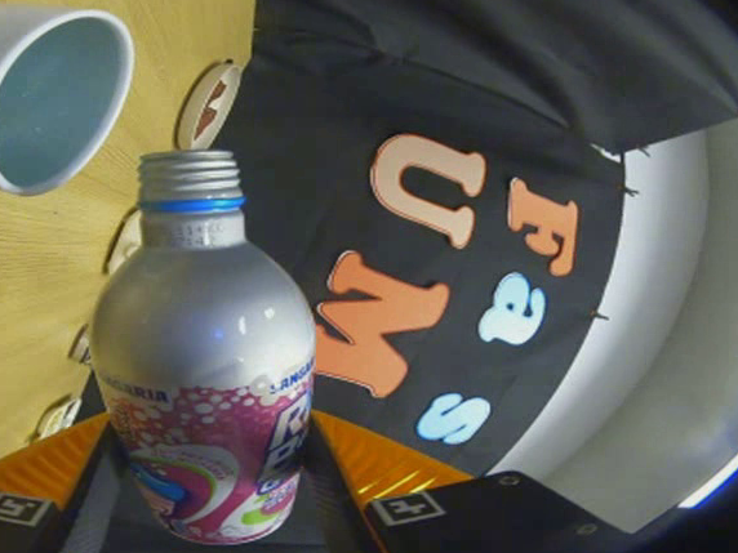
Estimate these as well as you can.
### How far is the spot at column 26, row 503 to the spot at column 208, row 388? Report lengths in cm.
5.7 centimetres

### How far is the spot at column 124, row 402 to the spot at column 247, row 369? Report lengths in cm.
3.8 centimetres

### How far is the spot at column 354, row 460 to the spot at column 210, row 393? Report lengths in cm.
5.1 centimetres

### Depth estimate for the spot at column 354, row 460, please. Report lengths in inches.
4.5 inches

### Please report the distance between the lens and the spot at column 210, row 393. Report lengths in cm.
9.4 centimetres

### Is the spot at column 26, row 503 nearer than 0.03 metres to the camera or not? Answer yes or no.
no

